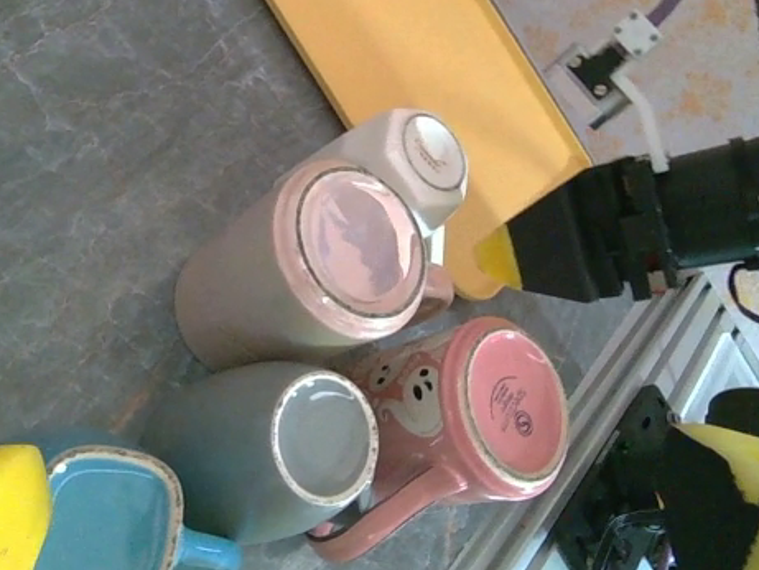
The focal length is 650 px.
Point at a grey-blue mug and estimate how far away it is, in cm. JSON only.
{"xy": [316, 440], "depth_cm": 25.7}
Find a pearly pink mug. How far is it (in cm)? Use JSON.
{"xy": [349, 252], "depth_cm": 28.5}
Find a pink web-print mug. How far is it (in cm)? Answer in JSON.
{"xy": [506, 406], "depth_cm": 30.9}
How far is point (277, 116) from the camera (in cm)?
44.6
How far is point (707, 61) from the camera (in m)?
0.653
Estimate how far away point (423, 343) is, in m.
0.330
